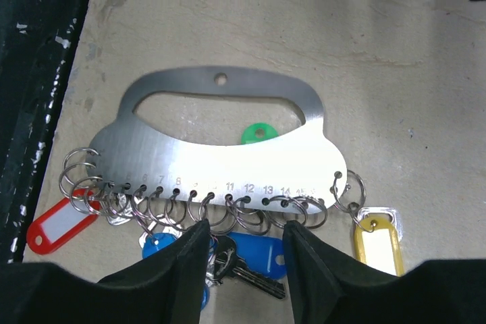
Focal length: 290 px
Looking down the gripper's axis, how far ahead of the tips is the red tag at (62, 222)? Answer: 1.2 centimeters
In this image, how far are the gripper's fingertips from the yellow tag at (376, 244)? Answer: 7.1 centimeters
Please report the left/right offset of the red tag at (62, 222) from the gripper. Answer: Left: 11.1 centimeters
